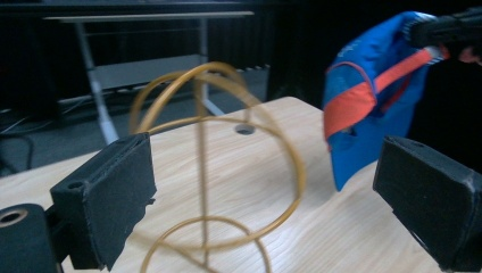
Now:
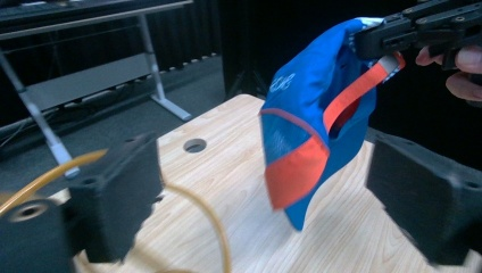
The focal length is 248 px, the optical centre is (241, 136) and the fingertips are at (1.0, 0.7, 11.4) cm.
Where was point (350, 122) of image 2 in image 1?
[397, 104]
